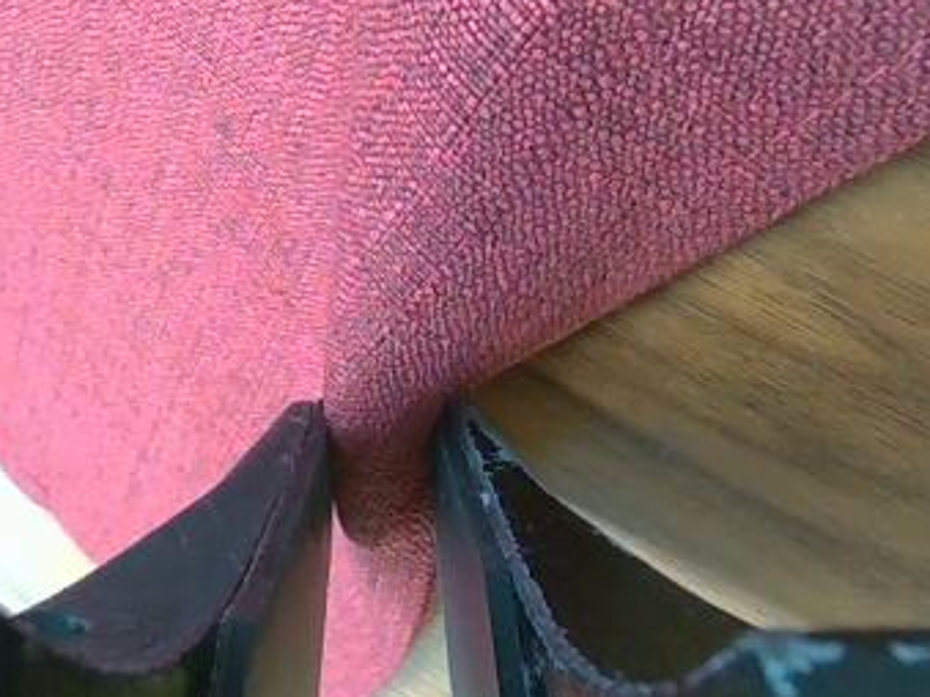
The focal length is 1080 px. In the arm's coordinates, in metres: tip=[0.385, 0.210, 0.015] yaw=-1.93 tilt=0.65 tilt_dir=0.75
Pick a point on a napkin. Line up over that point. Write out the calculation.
Napkin: pixel (316, 28)
Where the gripper would land: (382, 421)
Error right in the image ≈ -0.010 m
Error up in the image ≈ 0.053 m
Image right, in the arm's axes = (cos(yaw), sin(yaw)) = (cos(-1.93), sin(-1.93)) = (-0.352, -0.936)
Image up, in the arm's axes = (-sin(yaw), cos(yaw)) = (0.936, -0.352)
Move = error right * image right + error up * image up = -0.010 * (-0.352, -0.936) + 0.053 * (0.936, -0.352) = (0.053, -0.009) m
Target = tip + move = (0.385, 0.210) + (0.053, -0.009) = (0.438, 0.201) m
Length of the move = sqrt(0.053^2 + (-0.009)^2) = 0.054 m
Lined up to begin with (within 0.02 m)? 0.054 >= 0.02, so no
